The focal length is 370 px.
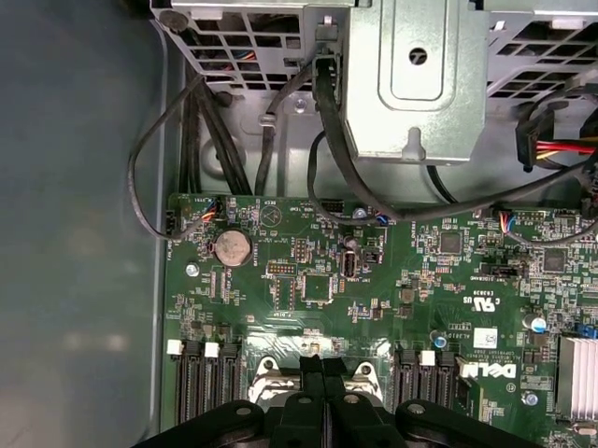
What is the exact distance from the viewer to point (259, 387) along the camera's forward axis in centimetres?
20.2

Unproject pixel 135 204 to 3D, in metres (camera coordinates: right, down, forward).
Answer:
(-0.077, -0.011, 0.173)

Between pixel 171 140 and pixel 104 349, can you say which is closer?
pixel 104 349

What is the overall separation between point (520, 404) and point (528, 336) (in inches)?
1.54

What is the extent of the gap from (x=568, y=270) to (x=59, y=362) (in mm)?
249

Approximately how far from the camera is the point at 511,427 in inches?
8.17

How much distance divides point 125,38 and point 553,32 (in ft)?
0.58

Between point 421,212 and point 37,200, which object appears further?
point 421,212

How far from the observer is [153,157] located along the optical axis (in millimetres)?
197

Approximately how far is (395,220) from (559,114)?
121mm

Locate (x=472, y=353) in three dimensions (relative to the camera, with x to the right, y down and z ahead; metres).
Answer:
(0.098, 0.070, 0.207)

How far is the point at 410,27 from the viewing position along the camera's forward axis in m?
0.13

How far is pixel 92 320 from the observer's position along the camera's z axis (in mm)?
150

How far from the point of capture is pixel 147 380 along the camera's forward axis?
0.20m

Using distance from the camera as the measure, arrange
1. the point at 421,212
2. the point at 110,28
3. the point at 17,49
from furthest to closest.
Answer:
the point at 421,212 > the point at 110,28 > the point at 17,49

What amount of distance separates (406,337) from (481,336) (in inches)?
1.65

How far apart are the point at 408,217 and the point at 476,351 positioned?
0.285 ft

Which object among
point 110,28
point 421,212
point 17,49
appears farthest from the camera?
point 421,212

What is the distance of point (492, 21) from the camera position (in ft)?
0.43

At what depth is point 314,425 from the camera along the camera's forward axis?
0.09 meters

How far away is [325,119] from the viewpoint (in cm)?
13.6

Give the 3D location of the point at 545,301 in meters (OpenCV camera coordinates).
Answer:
(0.138, 0.041, 0.205)

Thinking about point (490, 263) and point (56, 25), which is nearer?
point (56, 25)
